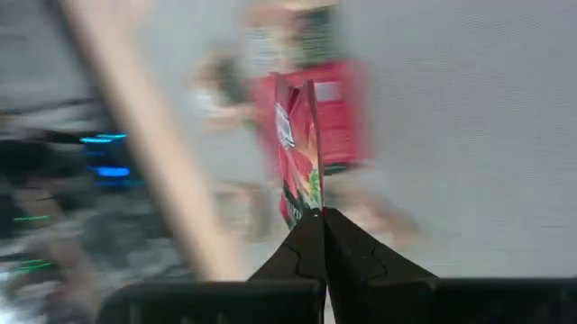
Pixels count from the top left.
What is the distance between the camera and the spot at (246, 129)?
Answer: 0.270 metres
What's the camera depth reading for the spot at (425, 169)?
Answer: 0.180 metres
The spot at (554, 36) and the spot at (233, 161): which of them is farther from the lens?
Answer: The spot at (233, 161)
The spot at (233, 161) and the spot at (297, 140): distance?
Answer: 0.197 metres
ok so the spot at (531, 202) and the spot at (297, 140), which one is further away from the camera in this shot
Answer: The spot at (531, 202)
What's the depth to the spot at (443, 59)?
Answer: 0.152 metres
